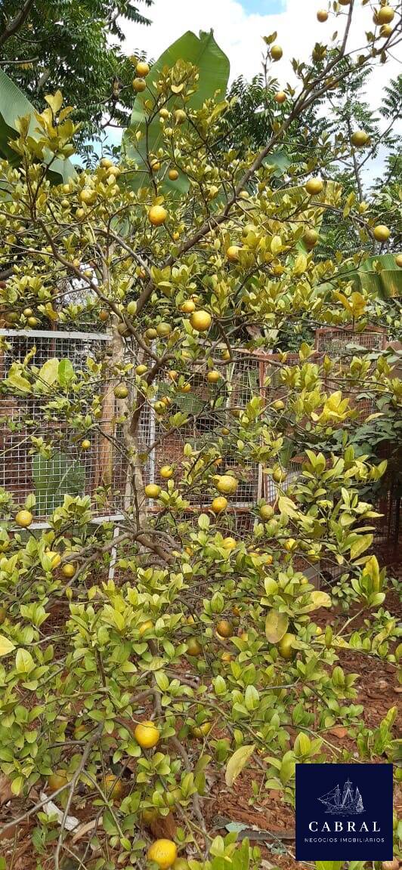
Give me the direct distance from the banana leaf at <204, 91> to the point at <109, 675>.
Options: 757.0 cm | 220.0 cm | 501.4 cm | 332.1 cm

332.1 cm

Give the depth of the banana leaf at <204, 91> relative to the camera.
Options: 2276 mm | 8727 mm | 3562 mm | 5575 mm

3562 mm

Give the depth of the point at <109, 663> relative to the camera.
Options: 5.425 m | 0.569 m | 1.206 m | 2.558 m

1.206 m

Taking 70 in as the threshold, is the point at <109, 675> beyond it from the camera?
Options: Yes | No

No

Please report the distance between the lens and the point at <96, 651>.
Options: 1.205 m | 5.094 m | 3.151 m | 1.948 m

1.205 m

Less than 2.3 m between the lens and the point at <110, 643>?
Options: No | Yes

Yes

